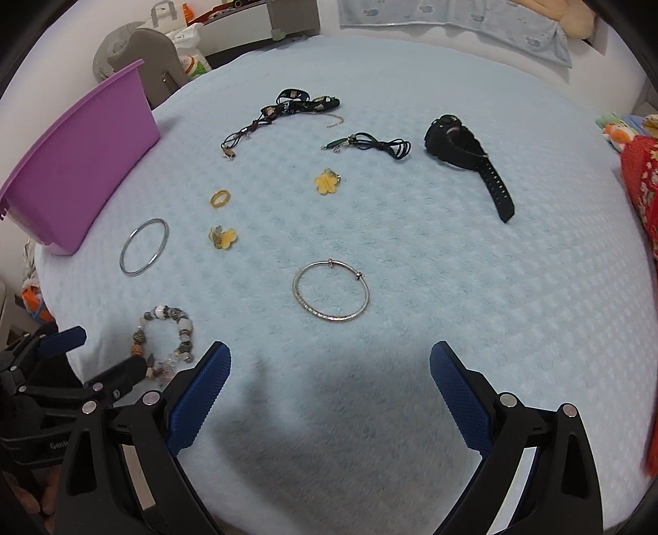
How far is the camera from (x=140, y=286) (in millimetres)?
190

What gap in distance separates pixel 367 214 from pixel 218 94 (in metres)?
0.540

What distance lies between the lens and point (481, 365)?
0.136 m

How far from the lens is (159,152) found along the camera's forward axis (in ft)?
1.059

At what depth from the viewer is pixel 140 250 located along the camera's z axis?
8.36 inches

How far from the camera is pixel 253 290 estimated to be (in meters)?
0.177

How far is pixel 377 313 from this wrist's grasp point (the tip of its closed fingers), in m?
0.046

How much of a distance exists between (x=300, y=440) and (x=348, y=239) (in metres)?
0.144

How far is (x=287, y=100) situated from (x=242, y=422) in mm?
434

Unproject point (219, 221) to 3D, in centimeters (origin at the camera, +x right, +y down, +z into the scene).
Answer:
(-10.4, -5.5, 21.5)

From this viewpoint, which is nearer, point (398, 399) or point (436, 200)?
point (398, 399)

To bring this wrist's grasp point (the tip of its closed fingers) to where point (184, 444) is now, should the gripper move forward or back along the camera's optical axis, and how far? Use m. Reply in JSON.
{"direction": "back", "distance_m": 0.069}

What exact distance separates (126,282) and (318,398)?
0.218 metres

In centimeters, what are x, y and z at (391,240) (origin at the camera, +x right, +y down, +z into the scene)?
(4.6, -3.0, 18.7)

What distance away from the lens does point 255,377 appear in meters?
0.147

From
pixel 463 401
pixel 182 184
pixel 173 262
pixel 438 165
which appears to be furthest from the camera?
pixel 182 184

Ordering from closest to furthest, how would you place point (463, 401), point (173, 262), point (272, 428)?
point (463, 401), point (272, 428), point (173, 262)

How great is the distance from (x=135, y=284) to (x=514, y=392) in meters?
0.327

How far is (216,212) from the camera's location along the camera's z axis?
0.728ft

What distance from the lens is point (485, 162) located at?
0.211 meters

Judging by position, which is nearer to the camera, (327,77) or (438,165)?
(438,165)

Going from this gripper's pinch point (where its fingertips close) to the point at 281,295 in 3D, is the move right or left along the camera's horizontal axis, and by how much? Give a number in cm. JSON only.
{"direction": "left", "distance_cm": 3.5}

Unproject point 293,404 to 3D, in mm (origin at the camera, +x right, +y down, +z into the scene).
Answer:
(-22, 74, 137)

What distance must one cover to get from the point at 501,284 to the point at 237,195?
0.248 meters

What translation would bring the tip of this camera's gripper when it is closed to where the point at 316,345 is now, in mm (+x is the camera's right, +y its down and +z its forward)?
(-10, 4, 25)

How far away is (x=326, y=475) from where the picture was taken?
0.374 feet

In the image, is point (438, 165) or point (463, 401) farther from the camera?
point (438, 165)
